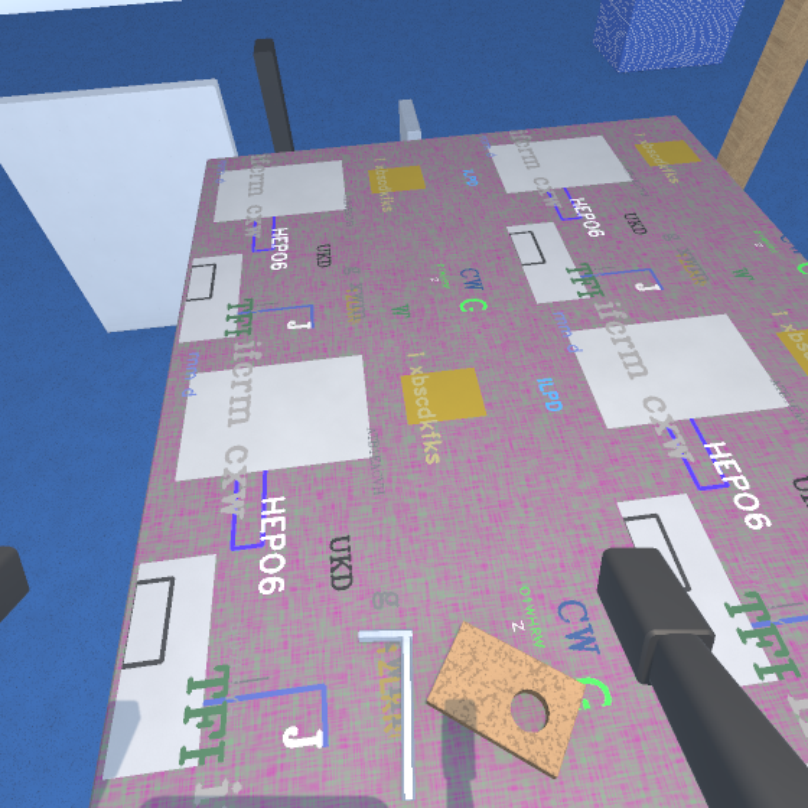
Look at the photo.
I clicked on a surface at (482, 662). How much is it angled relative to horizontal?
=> roughly 0°
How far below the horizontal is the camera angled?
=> roughly 52°
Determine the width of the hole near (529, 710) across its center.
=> roughly 0.02 m
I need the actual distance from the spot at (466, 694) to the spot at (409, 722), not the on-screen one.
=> roughly 0.03 m
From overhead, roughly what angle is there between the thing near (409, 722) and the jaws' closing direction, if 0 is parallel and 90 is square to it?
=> roughly 89°
